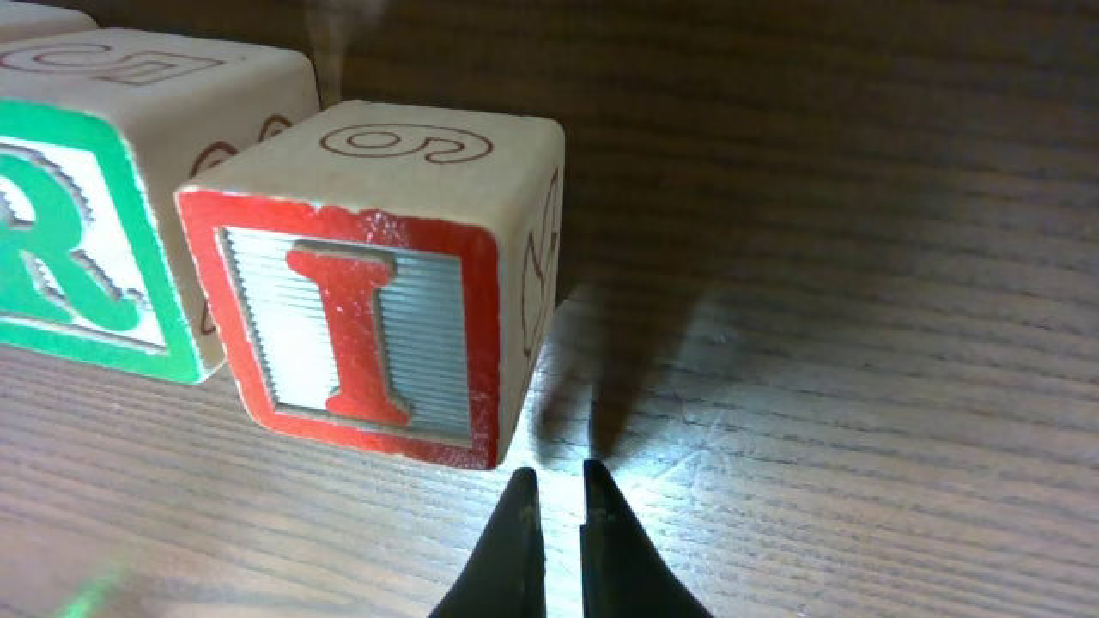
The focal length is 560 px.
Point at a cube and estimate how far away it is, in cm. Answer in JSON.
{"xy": [371, 229], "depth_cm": 4.6}
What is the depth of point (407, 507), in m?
0.12
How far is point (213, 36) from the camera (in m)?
0.07
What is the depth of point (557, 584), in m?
0.12
